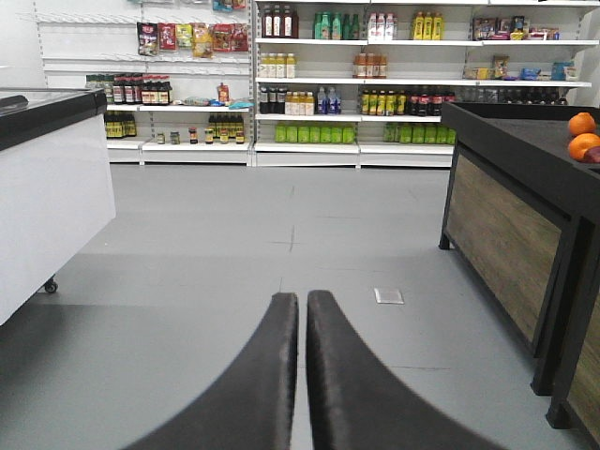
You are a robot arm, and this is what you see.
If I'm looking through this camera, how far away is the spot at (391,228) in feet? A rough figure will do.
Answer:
approx. 9 ft
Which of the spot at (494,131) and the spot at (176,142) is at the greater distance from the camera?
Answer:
the spot at (176,142)
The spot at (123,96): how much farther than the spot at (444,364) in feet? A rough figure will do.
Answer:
approx. 8 ft
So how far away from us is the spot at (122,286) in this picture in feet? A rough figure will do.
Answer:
approx. 7 ft
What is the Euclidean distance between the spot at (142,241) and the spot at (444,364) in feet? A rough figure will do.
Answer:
approx. 5 ft
